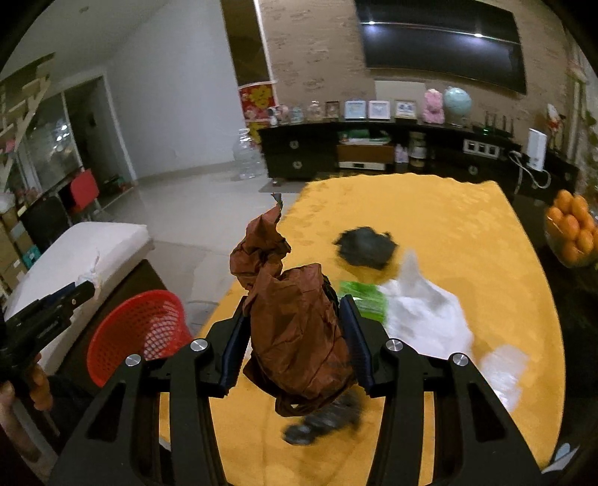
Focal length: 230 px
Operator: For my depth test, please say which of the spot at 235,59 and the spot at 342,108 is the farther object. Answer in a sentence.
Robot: Of the pair the spot at 235,59 and the spot at 342,108, the one farther out is the spot at 235,59.
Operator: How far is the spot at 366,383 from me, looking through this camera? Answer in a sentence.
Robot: The spot at 366,383 appears at a camera distance of 6.5 cm.
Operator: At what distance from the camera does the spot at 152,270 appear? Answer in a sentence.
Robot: Measured from the camera, the spot at 152,270 is 61.4 cm away.
